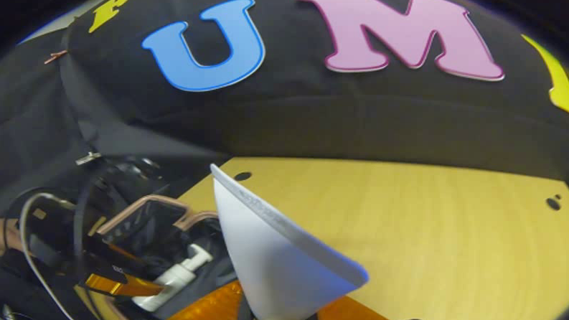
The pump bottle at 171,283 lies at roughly 11 in from the camera.
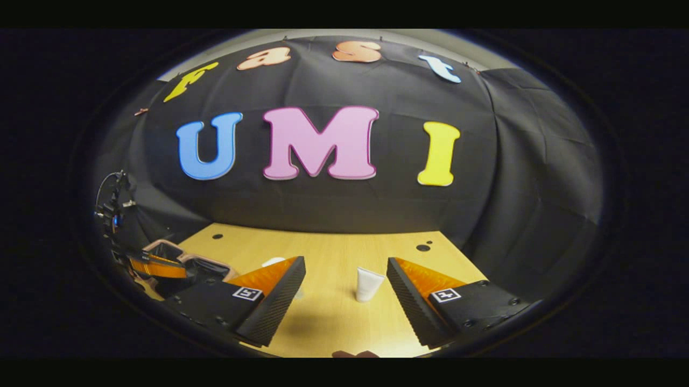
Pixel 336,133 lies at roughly 18 in from the camera.
